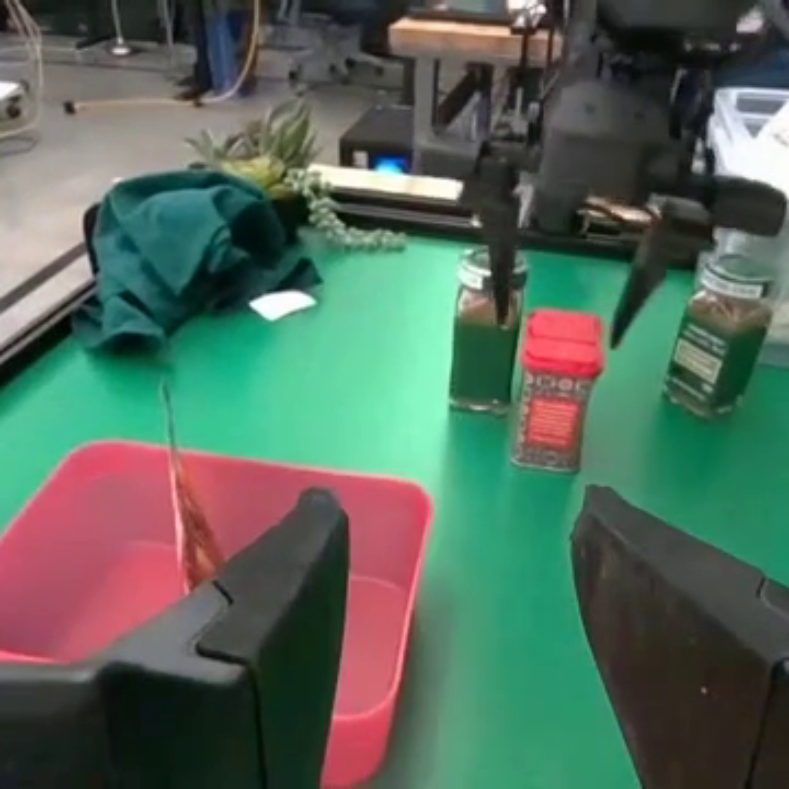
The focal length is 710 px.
Measured along the approach axis, the fingertips are short of the green-topped jar located at (x=485, y=329) by 370 millimeters.
The TCP must translate sideways to align with the green-topped jar located at (x=485, y=329), by 52 millimeters right.
